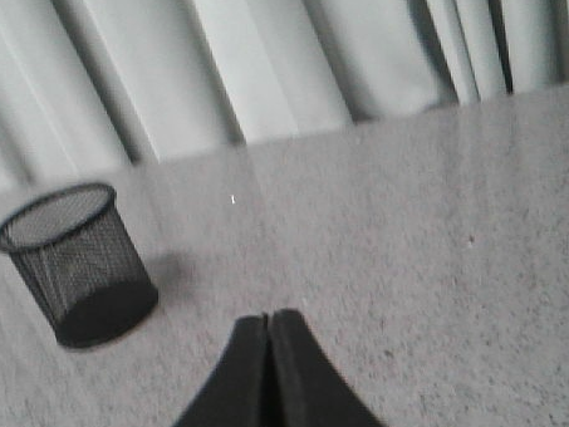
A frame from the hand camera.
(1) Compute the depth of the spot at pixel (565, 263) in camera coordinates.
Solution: ~38.8 cm
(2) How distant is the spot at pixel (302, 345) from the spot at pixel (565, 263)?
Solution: ~33.8 cm
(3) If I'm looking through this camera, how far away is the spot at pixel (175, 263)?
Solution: ~52.4 cm
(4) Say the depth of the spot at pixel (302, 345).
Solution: ~9.7 cm
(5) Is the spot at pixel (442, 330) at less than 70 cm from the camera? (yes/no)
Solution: yes
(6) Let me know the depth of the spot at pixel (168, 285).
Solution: ~49.5 cm
